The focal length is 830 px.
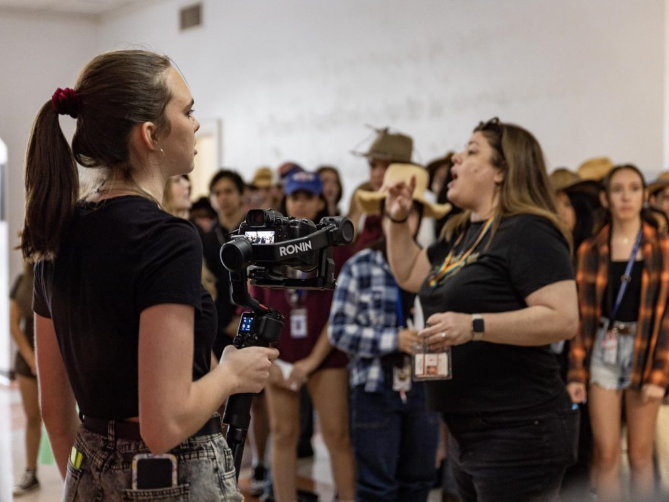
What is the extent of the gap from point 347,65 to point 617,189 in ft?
12.5

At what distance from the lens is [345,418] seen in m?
3.78

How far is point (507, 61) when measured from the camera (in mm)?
5869

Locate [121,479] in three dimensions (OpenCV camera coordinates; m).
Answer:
(-0.33, 0.36, 1.29)

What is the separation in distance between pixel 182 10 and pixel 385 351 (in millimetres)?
5060

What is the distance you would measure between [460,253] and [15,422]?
11.4ft

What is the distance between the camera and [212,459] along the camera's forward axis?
132 centimetres

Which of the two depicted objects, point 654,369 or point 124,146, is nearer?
point 124,146

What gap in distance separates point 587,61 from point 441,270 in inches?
137

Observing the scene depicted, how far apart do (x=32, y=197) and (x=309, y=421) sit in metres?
4.37

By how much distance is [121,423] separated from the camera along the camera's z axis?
130 cm

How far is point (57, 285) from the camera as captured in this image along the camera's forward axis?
1.32 metres

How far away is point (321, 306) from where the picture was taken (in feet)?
12.8

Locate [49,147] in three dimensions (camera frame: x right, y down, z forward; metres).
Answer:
(-0.46, -0.17, 1.35)

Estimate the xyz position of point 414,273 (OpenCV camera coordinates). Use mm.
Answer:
(287, 80, 2975)

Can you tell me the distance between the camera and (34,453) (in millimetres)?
4283

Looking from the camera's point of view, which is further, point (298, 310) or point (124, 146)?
point (298, 310)

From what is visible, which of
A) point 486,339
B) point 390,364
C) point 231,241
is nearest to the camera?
point 231,241

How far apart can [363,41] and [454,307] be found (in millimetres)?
5218

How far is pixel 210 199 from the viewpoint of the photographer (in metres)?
6.12

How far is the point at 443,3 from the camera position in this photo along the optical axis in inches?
251

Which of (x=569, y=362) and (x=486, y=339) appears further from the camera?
(x=569, y=362)

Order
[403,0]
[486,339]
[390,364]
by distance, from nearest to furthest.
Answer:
[486,339] < [390,364] < [403,0]
